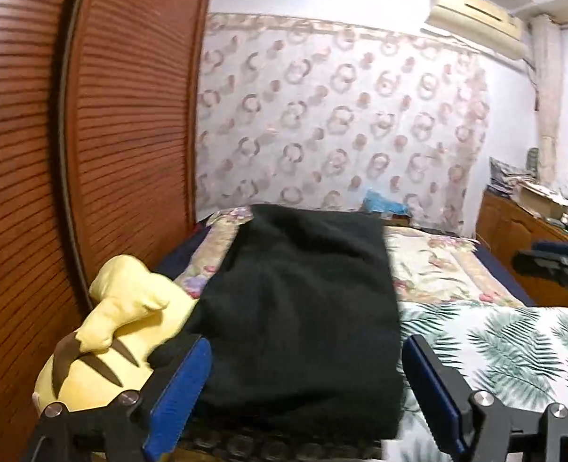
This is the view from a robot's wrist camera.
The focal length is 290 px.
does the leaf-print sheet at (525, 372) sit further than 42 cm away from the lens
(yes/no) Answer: no
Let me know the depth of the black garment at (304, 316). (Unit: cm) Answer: 20.3 cm
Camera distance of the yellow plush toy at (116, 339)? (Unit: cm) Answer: 39.0 cm
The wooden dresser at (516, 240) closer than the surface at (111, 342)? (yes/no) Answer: no
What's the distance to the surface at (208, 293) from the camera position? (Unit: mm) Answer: 225 mm
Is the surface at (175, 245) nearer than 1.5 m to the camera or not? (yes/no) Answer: yes
